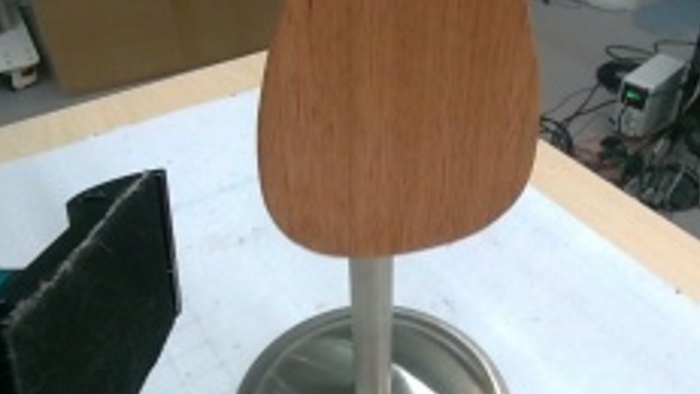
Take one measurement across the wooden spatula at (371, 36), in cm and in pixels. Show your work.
Real size ≈ 6.0 cm
Endpoints: (277, 36), (528, 36)
Size in pixels = 528 − 277 = 251 px
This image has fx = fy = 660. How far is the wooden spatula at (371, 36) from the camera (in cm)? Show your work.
Depth = focal length × real size / size in pixels = 660 × 6.0 / 251 = 15.8 cm
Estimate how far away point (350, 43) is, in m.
0.15
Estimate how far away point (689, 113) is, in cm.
162.7
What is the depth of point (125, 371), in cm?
8.2
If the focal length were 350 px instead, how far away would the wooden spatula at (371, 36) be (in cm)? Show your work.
Depth = focal length × real size / size in pixels = 350 × 6.0 / 251 = 8.4 cm
